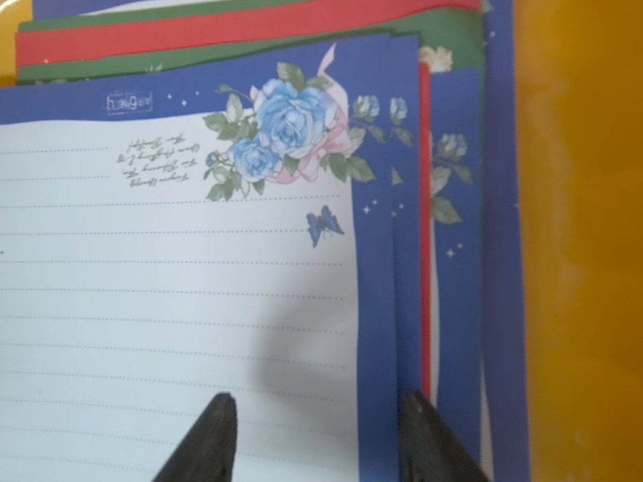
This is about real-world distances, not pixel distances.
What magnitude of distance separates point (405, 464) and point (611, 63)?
107 mm

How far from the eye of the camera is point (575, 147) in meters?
0.090

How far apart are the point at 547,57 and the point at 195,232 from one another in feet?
0.362

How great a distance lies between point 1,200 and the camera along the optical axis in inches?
4.66

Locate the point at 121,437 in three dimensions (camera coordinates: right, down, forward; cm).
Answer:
(-6.6, 6.0, 11.5)

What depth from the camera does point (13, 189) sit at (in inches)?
4.64

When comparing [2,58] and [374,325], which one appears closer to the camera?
[374,325]

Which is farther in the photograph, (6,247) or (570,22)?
(6,247)

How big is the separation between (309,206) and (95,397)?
0.094 meters

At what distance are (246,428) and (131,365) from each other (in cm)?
4.3

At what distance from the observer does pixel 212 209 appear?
0.108 m

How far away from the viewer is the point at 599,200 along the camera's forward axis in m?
0.088

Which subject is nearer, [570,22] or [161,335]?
[570,22]

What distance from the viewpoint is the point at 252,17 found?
104mm

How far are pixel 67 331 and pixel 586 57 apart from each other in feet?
0.565

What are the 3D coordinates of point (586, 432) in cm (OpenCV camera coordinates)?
(6.6, 4.4, 9.2)

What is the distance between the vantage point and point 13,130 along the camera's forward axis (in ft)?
0.384

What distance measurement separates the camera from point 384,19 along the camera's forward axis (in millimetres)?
97

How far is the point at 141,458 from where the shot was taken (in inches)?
4.51

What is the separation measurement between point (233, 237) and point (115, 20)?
83 mm

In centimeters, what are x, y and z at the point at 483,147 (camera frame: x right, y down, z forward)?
(4.4, -2.4, 9.4)
